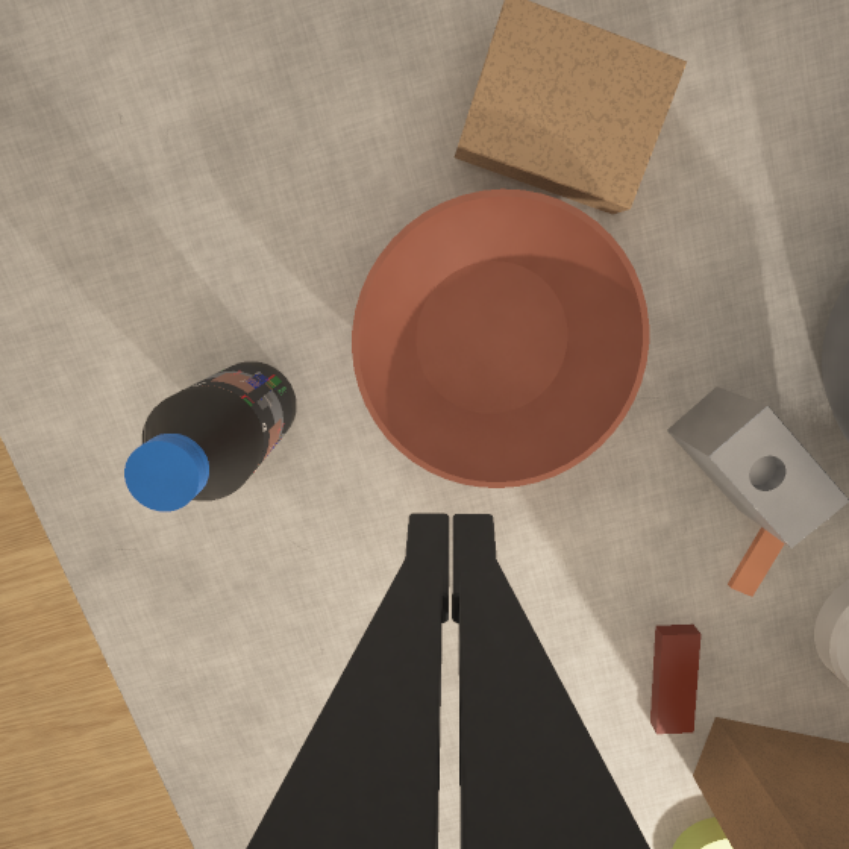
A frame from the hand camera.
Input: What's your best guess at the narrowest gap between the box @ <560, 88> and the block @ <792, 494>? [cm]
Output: 12.8
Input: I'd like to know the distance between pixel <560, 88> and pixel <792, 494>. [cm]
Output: 25.6
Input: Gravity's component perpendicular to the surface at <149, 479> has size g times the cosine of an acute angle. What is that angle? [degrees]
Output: 0
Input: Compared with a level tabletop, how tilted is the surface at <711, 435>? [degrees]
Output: 90
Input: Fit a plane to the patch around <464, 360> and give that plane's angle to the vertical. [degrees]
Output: 90
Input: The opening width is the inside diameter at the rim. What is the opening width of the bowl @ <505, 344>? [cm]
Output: 15.7
